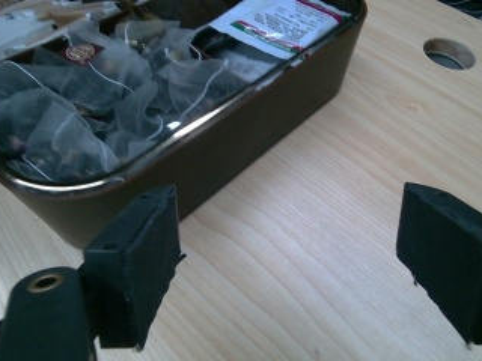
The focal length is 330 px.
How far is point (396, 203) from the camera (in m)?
0.215
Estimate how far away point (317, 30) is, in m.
0.214
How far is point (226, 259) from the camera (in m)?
0.186
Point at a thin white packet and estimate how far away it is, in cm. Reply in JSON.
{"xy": [277, 26], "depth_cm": 21.8}
